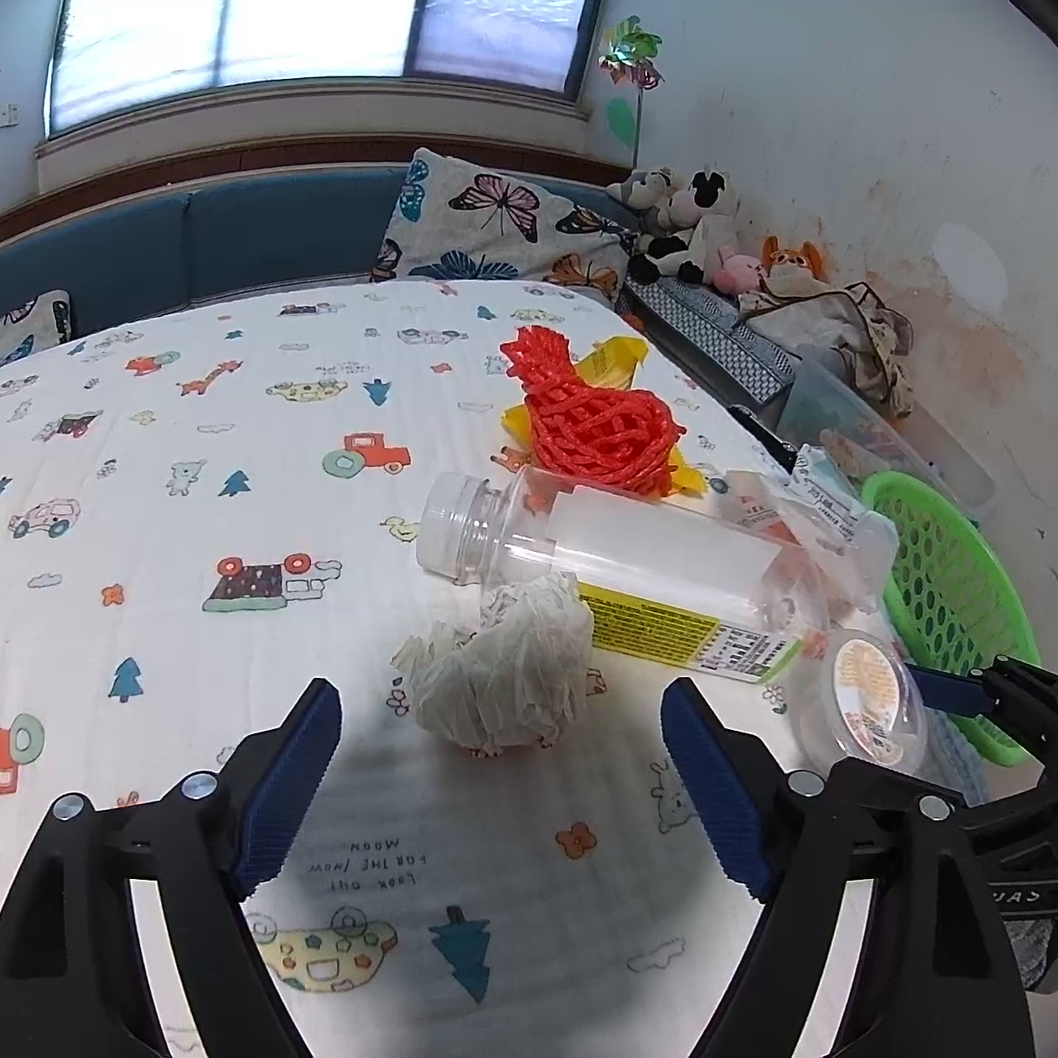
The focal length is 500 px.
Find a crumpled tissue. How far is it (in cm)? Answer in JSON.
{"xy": [500, 672], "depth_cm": 12.9}
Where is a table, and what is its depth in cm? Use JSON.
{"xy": [93, 489], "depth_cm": 20.2}
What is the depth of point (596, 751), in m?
0.165
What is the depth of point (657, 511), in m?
0.197
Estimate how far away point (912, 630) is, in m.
0.219
